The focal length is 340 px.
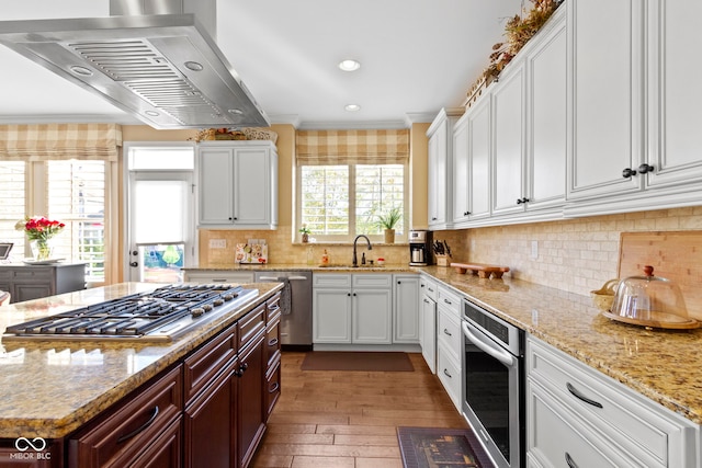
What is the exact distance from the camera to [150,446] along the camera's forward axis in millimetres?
916

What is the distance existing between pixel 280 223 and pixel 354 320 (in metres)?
1.50

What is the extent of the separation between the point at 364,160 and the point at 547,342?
3.43 meters

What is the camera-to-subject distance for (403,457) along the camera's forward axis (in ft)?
6.34

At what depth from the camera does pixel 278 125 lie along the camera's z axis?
421 centimetres

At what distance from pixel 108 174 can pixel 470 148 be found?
4228 millimetres

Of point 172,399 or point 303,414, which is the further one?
point 303,414

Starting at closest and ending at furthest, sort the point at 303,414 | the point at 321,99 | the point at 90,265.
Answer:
1. the point at 303,414
2. the point at 321,99
3. the point at 90,265

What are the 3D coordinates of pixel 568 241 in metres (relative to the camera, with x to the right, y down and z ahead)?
(1.29, 0.05, 2.04)

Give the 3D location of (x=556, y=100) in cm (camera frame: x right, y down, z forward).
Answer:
(100, -65, 168)

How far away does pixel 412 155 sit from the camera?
4105 millimetres

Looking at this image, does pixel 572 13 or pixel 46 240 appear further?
pixel 46 240

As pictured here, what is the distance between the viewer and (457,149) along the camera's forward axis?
3.22 m

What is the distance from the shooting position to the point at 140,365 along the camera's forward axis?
0.89m

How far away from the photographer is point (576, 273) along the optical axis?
1.95 meters

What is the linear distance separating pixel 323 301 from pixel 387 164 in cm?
188

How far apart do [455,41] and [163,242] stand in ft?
12.6

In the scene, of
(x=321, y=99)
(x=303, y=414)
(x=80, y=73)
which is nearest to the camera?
(x=80, y=73)

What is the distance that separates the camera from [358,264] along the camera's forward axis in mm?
4098

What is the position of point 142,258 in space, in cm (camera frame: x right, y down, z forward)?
(-257, 30, 425)

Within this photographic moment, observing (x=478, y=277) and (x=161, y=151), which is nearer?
(x=478, y=277)

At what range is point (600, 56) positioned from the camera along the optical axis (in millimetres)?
1312

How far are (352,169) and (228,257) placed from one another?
1.90 m
